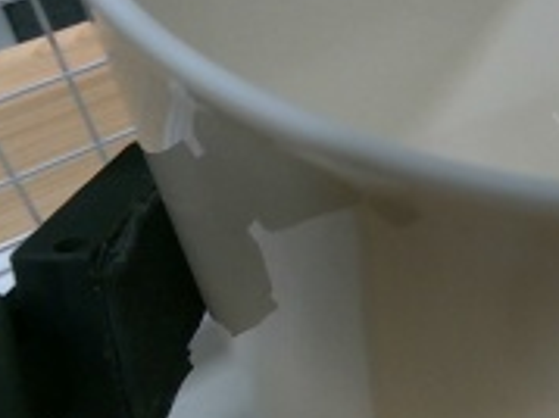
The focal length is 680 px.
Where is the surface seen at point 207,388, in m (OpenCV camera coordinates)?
(-0.017, 0.044, 0.176)

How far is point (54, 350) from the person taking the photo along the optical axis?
7.9 centimetres

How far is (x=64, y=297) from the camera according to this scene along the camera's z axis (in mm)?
76

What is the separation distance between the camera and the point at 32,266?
0.248 feet

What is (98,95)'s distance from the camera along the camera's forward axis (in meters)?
0.30

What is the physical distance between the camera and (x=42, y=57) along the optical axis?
33.0cm

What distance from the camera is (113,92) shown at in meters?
0.30

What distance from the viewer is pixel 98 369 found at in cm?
7.9

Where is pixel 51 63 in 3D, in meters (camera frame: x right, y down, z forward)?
(-0.098, -0.065, 0.324)

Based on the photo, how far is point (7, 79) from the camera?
31.9 cm

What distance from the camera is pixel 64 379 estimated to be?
0.08 metres
